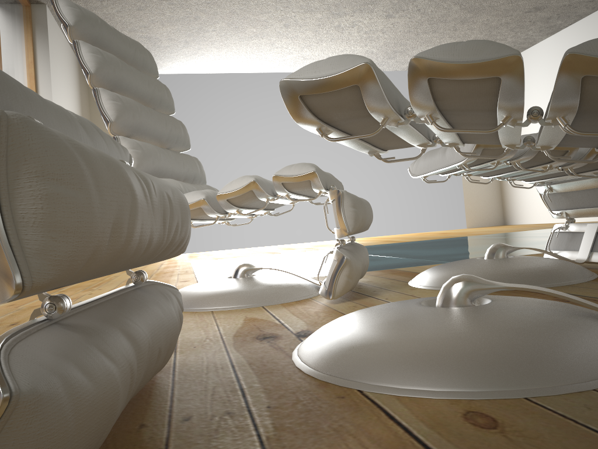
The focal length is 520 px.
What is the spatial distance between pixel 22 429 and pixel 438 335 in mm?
510

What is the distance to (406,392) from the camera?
61 centimetres

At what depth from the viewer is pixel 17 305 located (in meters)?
2.01

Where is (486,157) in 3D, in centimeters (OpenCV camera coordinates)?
(36, -10, 99)

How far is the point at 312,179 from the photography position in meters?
1.38

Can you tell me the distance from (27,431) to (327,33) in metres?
6.12

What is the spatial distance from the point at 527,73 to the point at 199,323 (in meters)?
7.30

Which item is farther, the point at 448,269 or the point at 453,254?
the point at 453,254

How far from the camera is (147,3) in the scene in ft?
16.1

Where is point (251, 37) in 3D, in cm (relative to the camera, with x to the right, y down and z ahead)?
(-55, -198, 596)

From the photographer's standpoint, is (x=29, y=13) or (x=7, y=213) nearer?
(x=7, y=213)

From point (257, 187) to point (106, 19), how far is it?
4.57 meters

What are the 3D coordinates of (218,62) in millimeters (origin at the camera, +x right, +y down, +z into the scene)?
(-1048, -1905, 6757)

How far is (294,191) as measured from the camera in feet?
4.84

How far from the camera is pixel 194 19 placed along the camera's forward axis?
5.34 metres

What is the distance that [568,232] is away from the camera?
1.80m

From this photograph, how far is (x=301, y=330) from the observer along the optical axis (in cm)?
106

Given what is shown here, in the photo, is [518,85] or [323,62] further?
[323,62]

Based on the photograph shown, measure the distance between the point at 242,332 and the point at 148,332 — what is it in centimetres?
50

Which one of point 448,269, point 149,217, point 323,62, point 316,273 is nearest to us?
point 149,217

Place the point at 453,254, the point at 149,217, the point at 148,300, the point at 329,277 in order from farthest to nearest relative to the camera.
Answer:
1. the point at 453,254
2. the point at 329,277
3. the point at 148,300
4. the point at 149,217

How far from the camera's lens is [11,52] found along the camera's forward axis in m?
4.11

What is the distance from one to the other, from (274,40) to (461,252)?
4102mm
